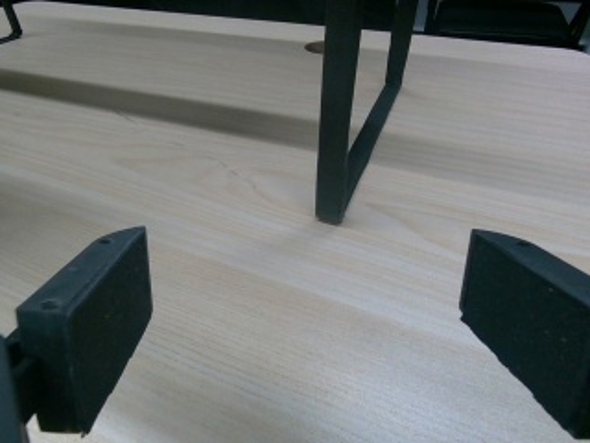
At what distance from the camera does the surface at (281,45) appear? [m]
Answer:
The surface at (281,45) has a depth from the camera of 0.30 metres.
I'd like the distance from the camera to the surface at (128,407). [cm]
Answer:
The surface at (128,407) is at a depth of 8 centimetres.
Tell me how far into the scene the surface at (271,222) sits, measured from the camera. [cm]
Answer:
The range from the camera to the surface at (271,222) is 13 centimetres.
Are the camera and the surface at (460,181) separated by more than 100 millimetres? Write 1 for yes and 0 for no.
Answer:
1
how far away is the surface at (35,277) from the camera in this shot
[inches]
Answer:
Seen from the camera, the surface at (35,277) lies at a depth of 4 inches.
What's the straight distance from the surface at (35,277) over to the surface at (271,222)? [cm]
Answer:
Taking depth into account, the surface at (35,277) and the surface at (271,222) are 7 centimetres apart.
